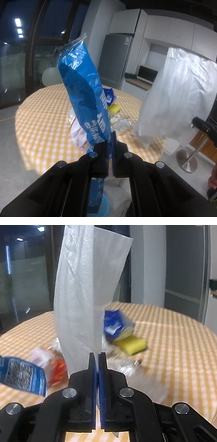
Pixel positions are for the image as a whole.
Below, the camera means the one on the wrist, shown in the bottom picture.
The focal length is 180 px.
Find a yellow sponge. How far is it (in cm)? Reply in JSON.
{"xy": [131, 344], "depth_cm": 46.0}
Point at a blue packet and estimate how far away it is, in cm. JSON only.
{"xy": [114, 319], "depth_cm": 45.8}
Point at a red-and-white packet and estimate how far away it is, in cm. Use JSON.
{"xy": [50, 363], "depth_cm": 32.8}
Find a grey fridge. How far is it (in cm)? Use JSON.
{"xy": [186, 261], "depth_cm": 131.2}
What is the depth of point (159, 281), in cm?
180.8
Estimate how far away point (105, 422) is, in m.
0.066
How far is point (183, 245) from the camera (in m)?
1.311
